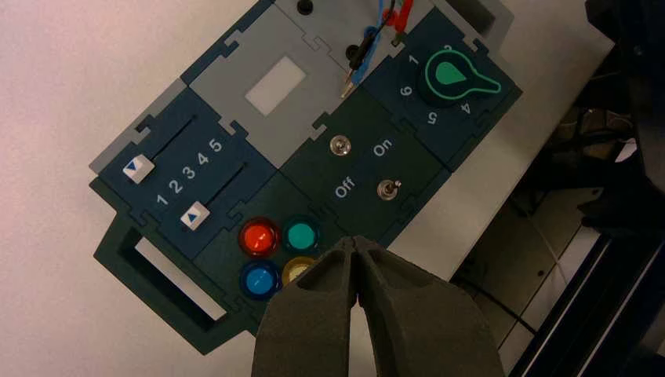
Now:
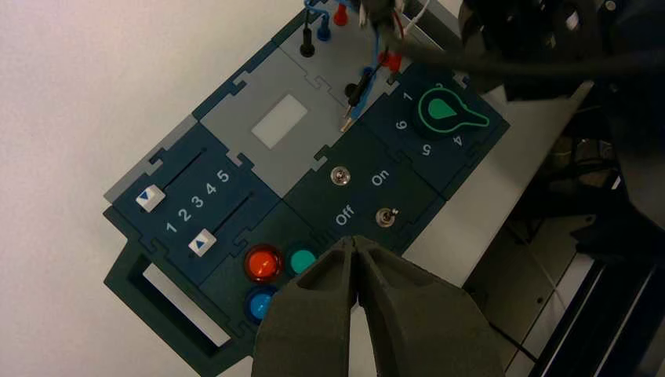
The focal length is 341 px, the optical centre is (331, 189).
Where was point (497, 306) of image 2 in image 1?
[497, 279]
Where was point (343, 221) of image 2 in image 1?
[342, 193]
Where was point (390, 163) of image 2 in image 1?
[394, 132]
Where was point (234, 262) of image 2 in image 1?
[229, 236]
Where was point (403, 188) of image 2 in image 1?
[407, 159]
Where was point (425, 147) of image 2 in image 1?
[431, 115]
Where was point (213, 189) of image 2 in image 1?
[205, 159]
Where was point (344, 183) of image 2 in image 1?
[344, 153]
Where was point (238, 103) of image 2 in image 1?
[230, 65]
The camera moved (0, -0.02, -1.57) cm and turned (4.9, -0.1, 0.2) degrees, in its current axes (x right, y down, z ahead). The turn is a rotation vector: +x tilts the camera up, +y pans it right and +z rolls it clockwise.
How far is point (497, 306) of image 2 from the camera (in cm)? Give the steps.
In image 1: (497, 279)
Lens distortion: small
Corrected for the turn = (497, 279) rotated by (-4.9, 0.1, -0.2) degrees = (503, 310)
Parallax in x = 503 − 497 = 6 px, too small to triangulate
Estimated depth ≈ 52.6 cm
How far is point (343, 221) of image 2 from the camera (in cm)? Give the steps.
In image 1: (342, 193)
Lens distortion: small
Corrected for the turn = (342, 193) rotated by (-4.9, 0.1, -0.2) degrees = (343, 222)
Parallax in y = 222 − 221 = 1 px, too small to triangulate
Estimated depth ≈ 29.4 cm
